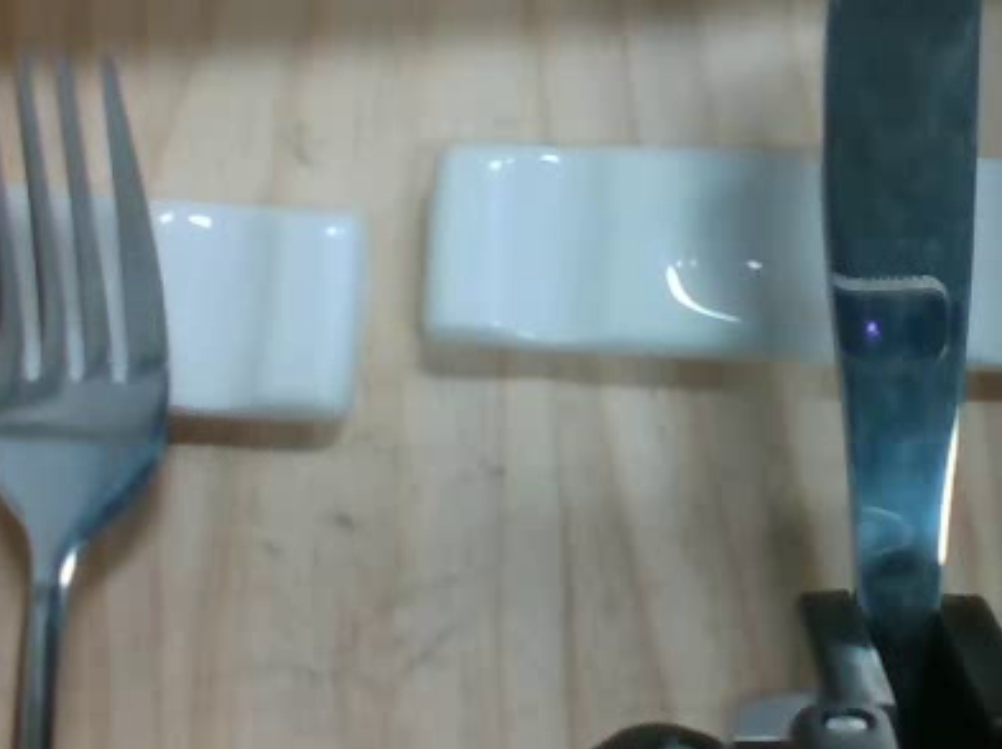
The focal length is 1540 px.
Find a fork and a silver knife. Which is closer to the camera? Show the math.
Fork: at (65, 391), depth ≈ 23.4 cm
Silver knife: at (906, 174), depth ≈ 17.5 cm
Depths: 17.5 < 23.4
Answer: silver knife
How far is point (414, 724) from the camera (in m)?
0.238
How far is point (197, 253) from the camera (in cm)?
24.1
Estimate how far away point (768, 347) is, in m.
0.243
